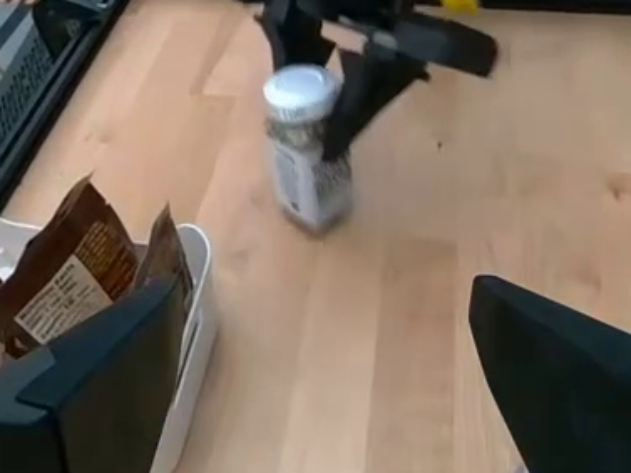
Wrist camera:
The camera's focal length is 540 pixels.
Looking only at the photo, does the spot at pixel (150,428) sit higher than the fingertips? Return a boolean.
False
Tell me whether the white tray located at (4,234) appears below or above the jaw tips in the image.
Above
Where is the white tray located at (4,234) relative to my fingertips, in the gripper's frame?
7.5in left, 3.1in down, 9.2in forward
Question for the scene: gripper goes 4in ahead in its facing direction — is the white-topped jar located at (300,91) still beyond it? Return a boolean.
True
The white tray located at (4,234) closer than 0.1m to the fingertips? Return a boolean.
False
